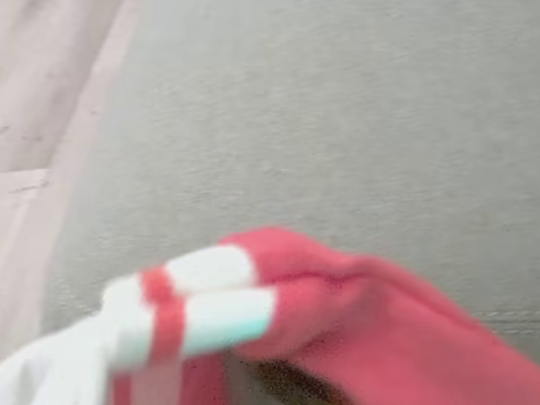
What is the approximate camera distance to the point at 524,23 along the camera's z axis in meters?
0.469

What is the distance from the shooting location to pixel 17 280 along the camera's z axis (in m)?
0.875

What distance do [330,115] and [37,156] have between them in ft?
2.659

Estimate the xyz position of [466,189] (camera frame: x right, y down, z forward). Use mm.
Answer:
(98, -6, 375)

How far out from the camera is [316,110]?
1.427 feet

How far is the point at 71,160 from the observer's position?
1.077 meters

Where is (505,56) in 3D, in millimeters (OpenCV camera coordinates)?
(135, -86, 445)

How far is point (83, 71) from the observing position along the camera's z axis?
1.312m

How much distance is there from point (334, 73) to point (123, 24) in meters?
1.092

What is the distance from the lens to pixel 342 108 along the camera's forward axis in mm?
432

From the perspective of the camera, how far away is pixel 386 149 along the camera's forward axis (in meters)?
0.401

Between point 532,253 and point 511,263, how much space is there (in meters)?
0.010

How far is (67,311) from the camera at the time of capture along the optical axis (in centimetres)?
37.6

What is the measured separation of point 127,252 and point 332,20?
23.8cm

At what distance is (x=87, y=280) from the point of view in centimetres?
38.4

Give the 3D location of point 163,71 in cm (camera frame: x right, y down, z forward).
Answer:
(-8.5, -10.5, 52.8)
